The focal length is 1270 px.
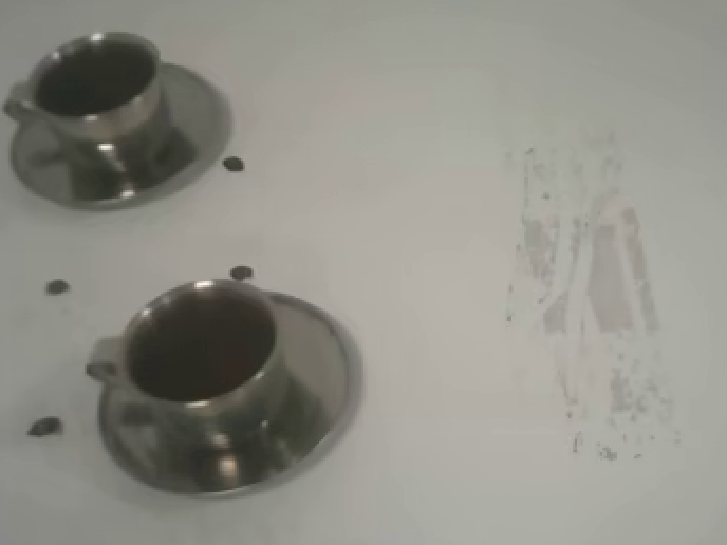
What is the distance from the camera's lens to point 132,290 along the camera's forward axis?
0.525 metres

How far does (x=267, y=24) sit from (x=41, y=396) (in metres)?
0.237

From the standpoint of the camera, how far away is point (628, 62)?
0.572 m

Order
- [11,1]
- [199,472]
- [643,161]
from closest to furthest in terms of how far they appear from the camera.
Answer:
[199,472] → [643,161] → [11,1]

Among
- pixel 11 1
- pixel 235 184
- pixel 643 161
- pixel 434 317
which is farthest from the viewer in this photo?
pixel 11 1

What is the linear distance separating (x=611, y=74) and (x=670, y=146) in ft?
0.182

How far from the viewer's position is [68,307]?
1.720ft

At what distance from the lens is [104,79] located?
1.869 feet

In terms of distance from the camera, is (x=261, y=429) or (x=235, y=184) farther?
(x=235, y=184)

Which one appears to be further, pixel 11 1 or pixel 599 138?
pixel 11 1

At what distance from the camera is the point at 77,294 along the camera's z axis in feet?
1.734

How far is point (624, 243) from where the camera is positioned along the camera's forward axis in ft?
1.626

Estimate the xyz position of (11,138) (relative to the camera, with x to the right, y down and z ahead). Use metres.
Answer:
(-0.162, -0.061, 0.609)

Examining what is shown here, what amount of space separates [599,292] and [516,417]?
6.6 centimetres

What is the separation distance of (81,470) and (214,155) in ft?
0.559

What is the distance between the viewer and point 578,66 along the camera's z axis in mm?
576

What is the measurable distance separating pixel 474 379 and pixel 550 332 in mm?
35

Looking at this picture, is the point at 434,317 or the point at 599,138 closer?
the point at 434,317

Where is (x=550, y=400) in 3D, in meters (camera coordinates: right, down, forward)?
(0.067, 0.045, 0.449)

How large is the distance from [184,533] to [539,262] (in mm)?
172

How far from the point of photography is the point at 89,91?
56.8 cm

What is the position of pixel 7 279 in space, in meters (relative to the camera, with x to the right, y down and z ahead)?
(-0.148, 0.004, 0.542)

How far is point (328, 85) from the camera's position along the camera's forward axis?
0.599 m
